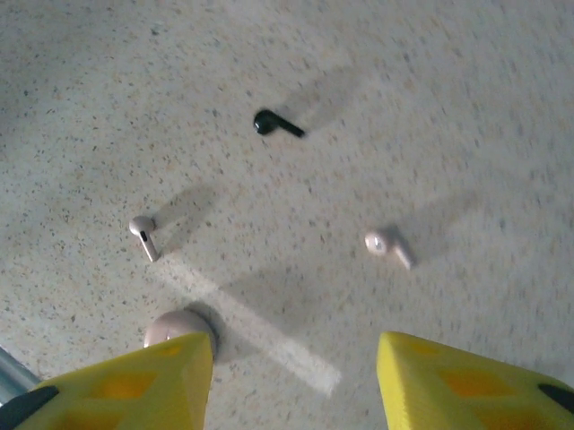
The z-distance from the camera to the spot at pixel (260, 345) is 23.8 cm.
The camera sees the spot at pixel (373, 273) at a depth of 21.8 cm.
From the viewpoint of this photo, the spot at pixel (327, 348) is 22.8 cm away.
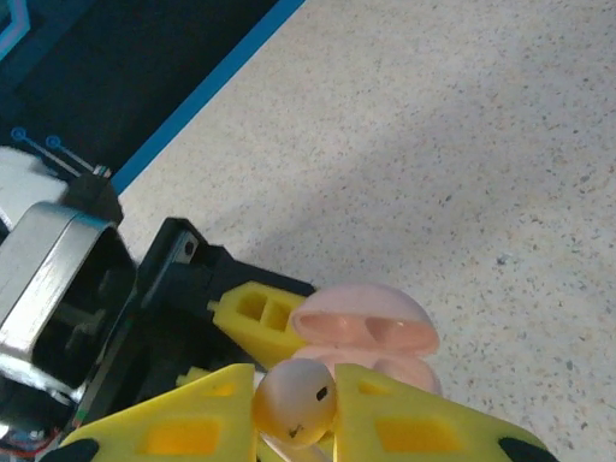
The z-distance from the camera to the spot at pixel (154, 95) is 67.6 cm.
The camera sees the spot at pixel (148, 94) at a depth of 67.0 cm.
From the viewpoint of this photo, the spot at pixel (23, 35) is 55.6 cm away.
